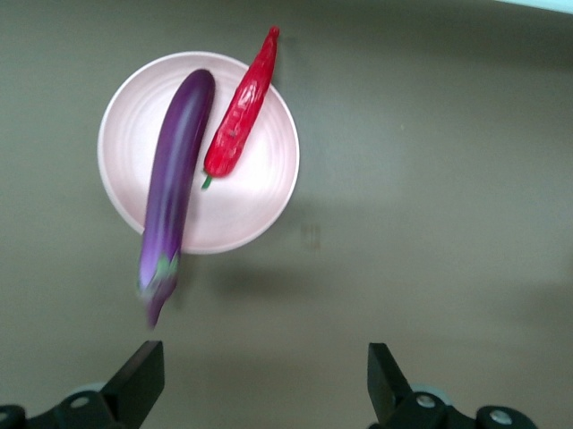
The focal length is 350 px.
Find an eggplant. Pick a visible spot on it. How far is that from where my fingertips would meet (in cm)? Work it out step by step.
Where the fingertips would meet: pixel (267, 349), depth: about 16.4 cm
Eggplant: pixel (183, 125), depth: about 32.4 cm
Ahead = object depth - fingertip depth = 32.4 - 16.4 = 16.0 cm
Right of the fingertips: about -8.8 cm
Down from the fingertips: about -14.9 cm
Total distance = sqrt(ahead^2 + right^2 + down^2) = sqrt(16.0^2 + (-8.8)^2 + (-14.9)^2) = 23.6 cm
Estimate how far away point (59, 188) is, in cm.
36.2
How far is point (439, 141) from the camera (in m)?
0.383
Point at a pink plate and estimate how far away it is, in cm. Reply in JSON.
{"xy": [229, 214], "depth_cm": 37.5}
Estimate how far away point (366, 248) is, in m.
0.393
